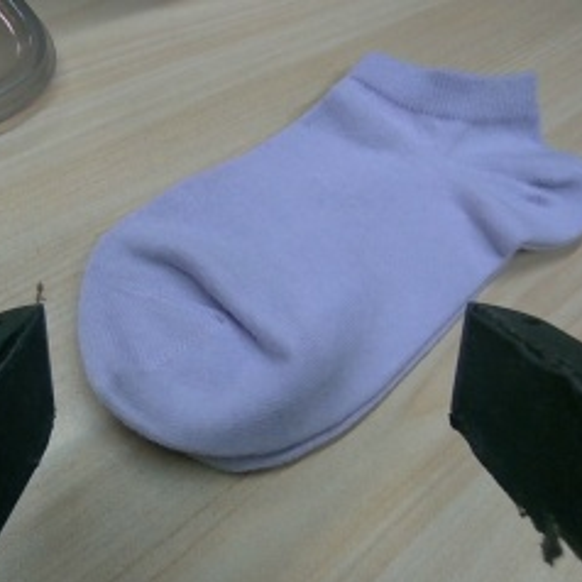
Q: Exceeds 4 centimetres in width: the sock at column 331, row 257?
A: Yes.
Q: Tell me the distance from the viewpoint to the sock at column 331, row 257. I need it in centimeters. Round it. Write numbers in words.
A: Sixteen centimetres.
